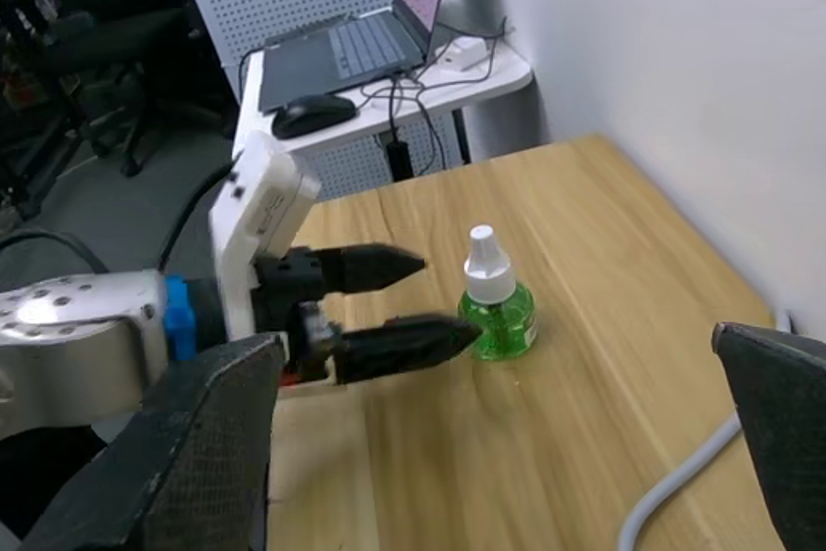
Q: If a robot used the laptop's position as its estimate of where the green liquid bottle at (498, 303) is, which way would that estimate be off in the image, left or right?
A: Left
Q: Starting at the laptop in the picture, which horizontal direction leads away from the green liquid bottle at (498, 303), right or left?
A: Left
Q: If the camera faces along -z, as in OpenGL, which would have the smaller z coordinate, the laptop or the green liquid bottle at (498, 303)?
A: The laptop
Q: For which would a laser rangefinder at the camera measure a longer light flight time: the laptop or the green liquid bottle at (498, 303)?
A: The laptop
